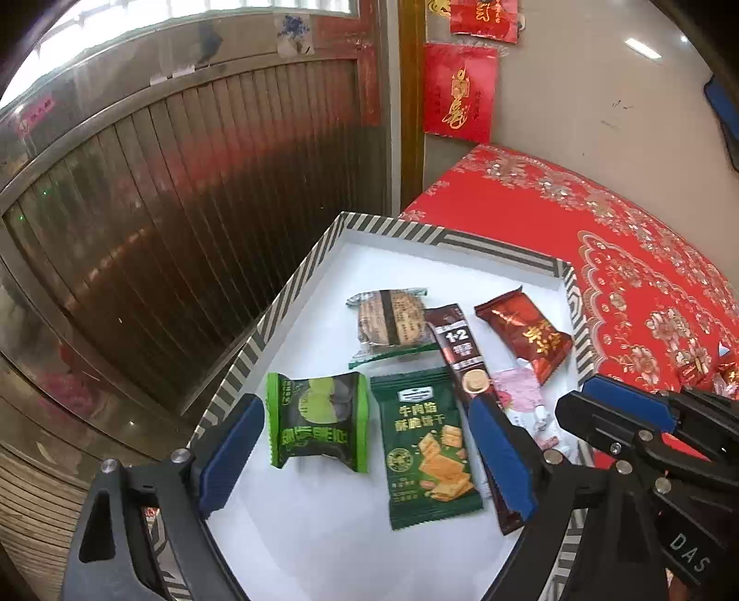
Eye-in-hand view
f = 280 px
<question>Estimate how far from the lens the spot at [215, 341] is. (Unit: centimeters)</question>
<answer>41.4</answer>
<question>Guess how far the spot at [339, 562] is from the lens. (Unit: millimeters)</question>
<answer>113</answer>
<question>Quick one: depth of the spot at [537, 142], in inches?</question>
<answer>18.8</answer>
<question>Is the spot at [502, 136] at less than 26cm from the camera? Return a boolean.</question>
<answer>false</answer>
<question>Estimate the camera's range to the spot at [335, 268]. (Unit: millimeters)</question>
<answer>253</answer>
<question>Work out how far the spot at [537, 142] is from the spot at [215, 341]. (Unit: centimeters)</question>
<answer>79.1</answer>
